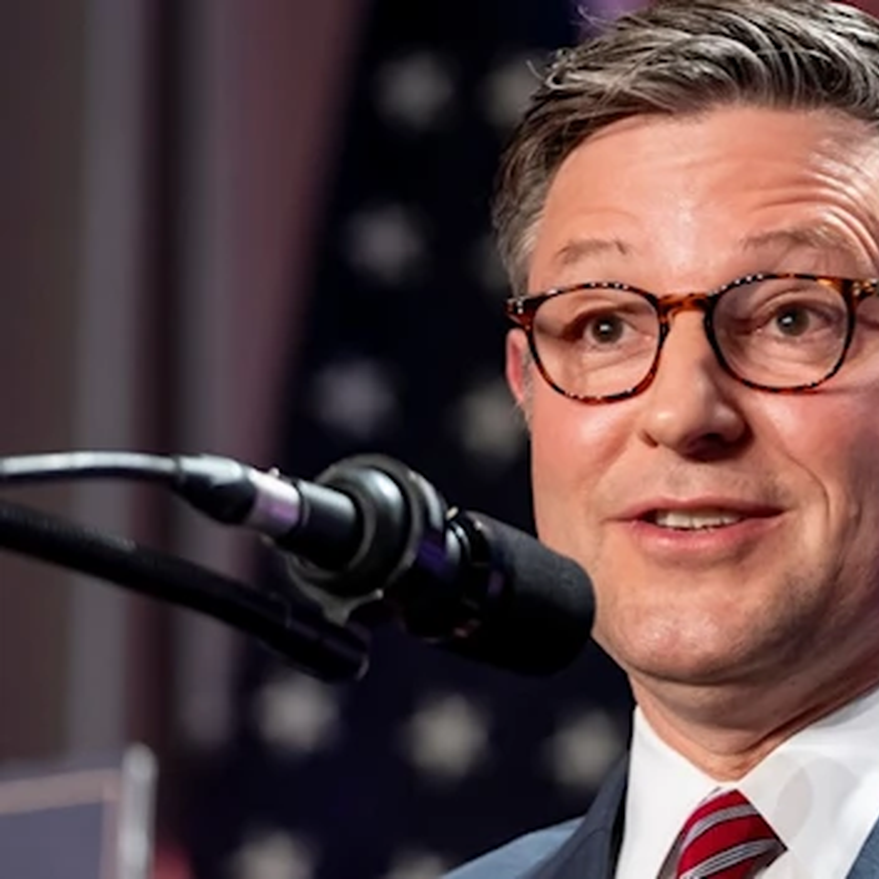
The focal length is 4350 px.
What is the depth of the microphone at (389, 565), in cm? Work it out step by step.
Edges: (184, 458), (565, 668)
True span across the line of sight ≈ 20.5 cm
Span in pixels = √((565 - 184)² + (668 - 458)²) = 435 px
Depth = focal length · true span / span in pixels = 4350 · 20.5 / 435 = 205.0 cm
